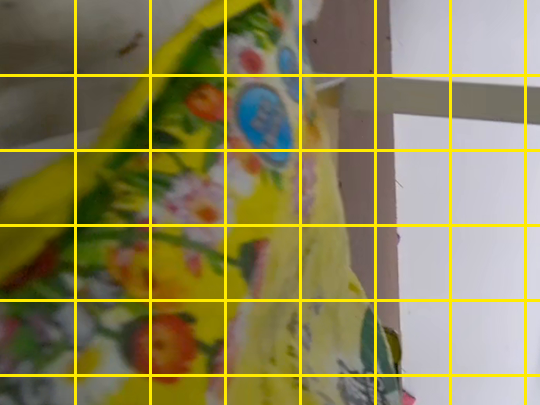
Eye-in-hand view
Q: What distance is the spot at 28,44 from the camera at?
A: It's roughly 0.114 meters from the lens.
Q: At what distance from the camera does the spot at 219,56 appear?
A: Roughly 0.095 meters.
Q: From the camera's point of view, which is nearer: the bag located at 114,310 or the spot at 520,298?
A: Pretty sure it's the bag located at 114,310.
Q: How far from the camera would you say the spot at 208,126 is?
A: 0.090 meters, roughly.
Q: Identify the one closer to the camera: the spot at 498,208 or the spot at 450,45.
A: It looks like the spot at 450,45 is nearer.
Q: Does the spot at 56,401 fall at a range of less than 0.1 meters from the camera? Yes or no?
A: yes
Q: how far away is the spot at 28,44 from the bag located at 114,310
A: About 0.060 meters, straight-line.
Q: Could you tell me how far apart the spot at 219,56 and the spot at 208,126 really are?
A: Straight line: 0.013 meters.
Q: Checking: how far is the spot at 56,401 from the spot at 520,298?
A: roughly 0.548 meters
